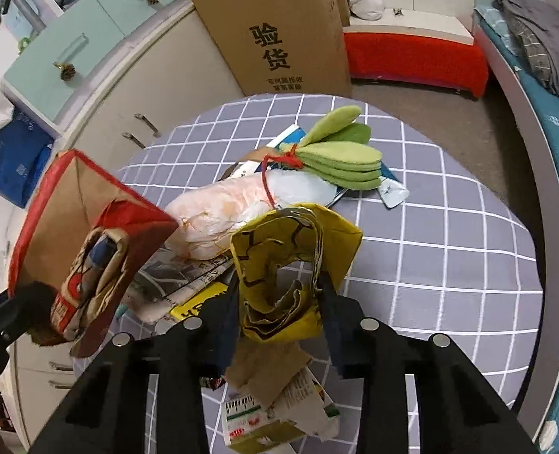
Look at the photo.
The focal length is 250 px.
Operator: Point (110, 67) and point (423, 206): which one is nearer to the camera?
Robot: Point (423, 206)
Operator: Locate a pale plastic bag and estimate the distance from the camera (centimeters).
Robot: (224, 218), 15.3 cm
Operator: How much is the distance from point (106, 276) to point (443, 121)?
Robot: About 133.4 cm
